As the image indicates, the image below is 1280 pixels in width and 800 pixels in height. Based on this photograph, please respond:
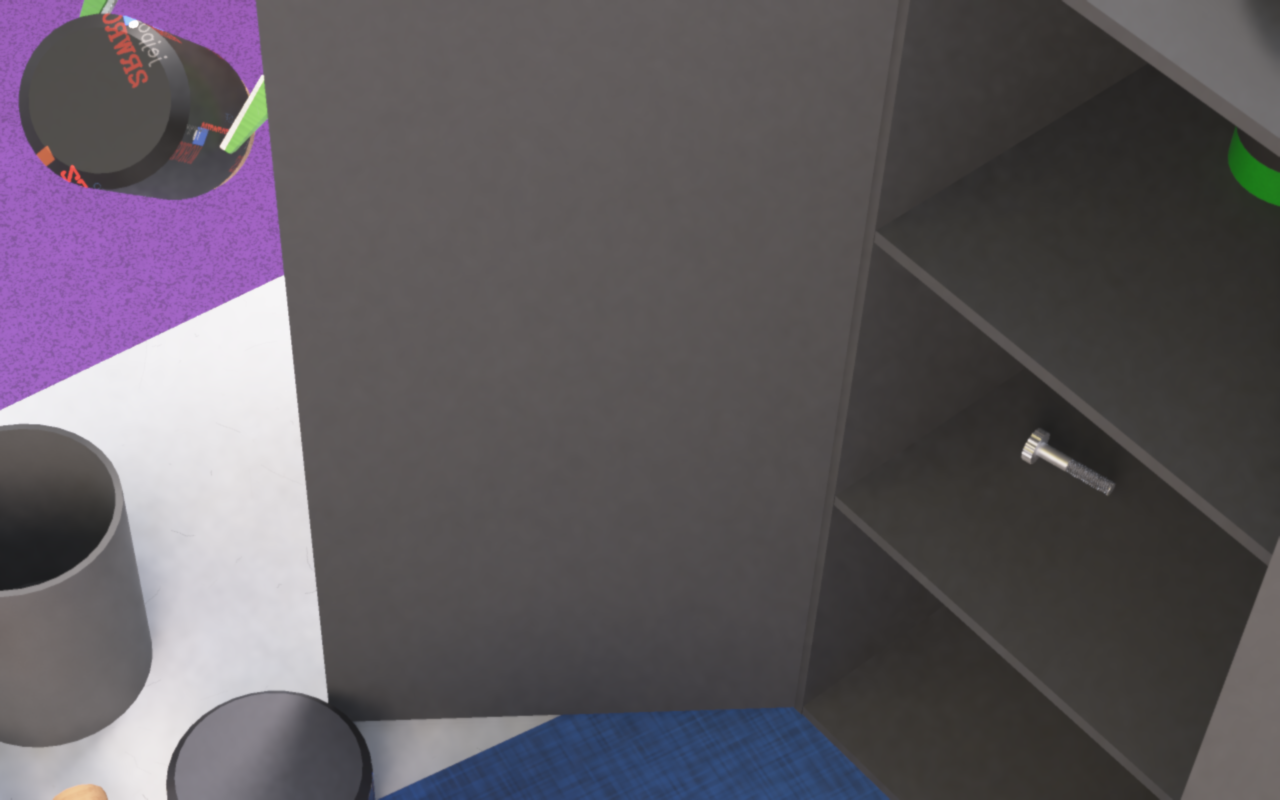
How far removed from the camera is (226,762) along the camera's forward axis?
3.438 ft

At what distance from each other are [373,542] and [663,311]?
0.563ft

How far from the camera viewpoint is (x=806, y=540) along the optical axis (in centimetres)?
102.1

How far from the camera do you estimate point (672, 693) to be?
1100 mm

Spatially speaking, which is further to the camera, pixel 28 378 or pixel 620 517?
pixel 28 378

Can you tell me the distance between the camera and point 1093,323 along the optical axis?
0.859m

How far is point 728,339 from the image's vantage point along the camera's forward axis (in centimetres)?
92.5

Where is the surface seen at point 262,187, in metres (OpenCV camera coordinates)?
(-0.375, -0.211, 2.516)

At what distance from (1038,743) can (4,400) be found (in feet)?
4.745

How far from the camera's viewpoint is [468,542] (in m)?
1.008

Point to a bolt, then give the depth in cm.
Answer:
(1063, 461), 100.0 cm

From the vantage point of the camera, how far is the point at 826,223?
0.882 meters

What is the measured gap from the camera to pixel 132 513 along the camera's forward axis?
1174 millimetres

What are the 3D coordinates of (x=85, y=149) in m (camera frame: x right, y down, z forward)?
(-0.214, -0.097, 0.978)

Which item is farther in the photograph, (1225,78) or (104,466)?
(104,466)

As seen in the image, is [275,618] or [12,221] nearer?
[275,618]

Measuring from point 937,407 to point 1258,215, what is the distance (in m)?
0.167

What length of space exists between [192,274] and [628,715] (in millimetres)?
1415
